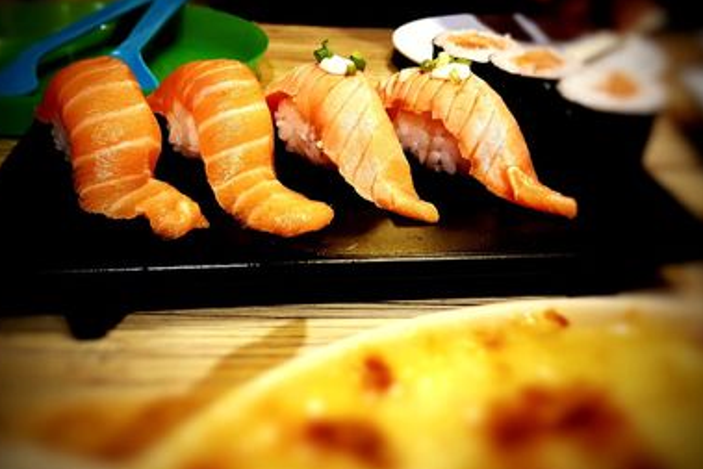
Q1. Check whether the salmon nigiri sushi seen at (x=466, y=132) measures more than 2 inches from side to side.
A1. No

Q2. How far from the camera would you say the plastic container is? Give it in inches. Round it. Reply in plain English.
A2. In camera coordinates, the plastic container has a depth of 15 inches.

